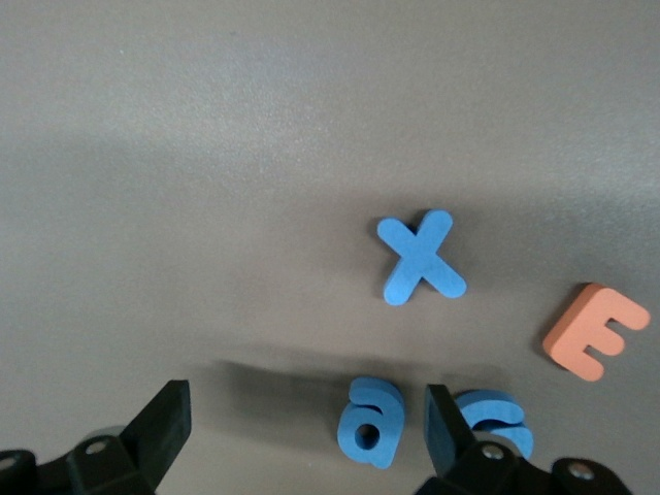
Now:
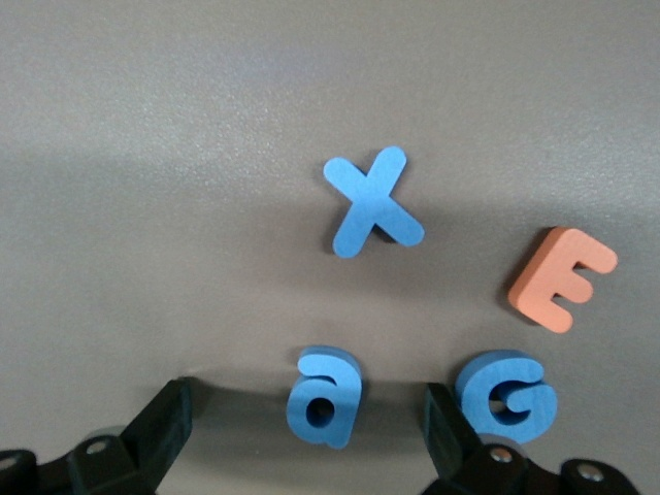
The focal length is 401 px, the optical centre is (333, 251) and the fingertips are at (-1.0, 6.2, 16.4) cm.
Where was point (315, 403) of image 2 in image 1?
[363, 428]
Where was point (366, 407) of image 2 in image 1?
[407, 435]
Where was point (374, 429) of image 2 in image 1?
[413, 453]
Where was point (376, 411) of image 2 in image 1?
[416, 439]
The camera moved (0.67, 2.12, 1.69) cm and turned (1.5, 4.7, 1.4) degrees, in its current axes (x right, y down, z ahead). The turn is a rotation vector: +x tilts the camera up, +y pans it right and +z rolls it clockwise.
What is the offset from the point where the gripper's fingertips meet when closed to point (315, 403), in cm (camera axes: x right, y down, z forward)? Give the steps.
In image 1: (363, 428)
Lens distortion: small
Corrected for the turn = (363, 428) rotated by (-1.5, -4.7, -1.4) degrees = (335, 440)
Disparity in y = 440 - 403 = 37 px
Pixels from centre = 440 - 251 = 189 px
Depth = (focal length · move down - pixels from centre · move ahead) / disparity = (401 · 2.12 - 189 · 1.69) / 37 = (850.12 - 319.41) / 37 = 530.71 / 37 = 14.3 cm
Right of the camera = (x - centre x) · depth / focal length = (315 - 333) · 14.3 / 401 = -0.6 cm
Down from the camera = (y - centre y) · depth / focal length = (403 - 251) · 14.3 / 401 = 5.4 cm
From the fingertips = (right, down, depth) - fingertips = (-0.6, 5.4, 14.3) - (-1.0, 6.2, 16.4) = (0.4, -0.8, -2.1) cm
Between the fingers? yes
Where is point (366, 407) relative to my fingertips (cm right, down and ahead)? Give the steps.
In image 1: (407, 435)
Lens distortion: small
Corrected for the turn = (407, 435) rotated by (-1.5, -4.7, -1.4) degrees = (379, 444)
Disparity in y = 444 - 407 = 37 px
Pixels from centre = 444 - 251 = 193 px
Depth = (focal length · move down - pixels from centre · move ahead) / disparity = (401 · 2.12 - 193 · 1.69) / 37 = (850.12 - 326.17) / 37 = 523.95 / 37 = 14.2 cm
Right of the camera = (x - centre x) · depth / focal length = (366 - 333) · 14.2 / 401 = 1.2 cm
Down from the camera = (y - centre y) · depth / focal length = (407 - 251) · 14.2 / 401 = 5.5 cm
From the fingertips = (right, down, depth) - fingertips = (1.2, 5.5, 14.2) - (-1.0, 6.2, 16.4) = (2.2, -0.7, -2.2) cm
Between the fingers? maybe
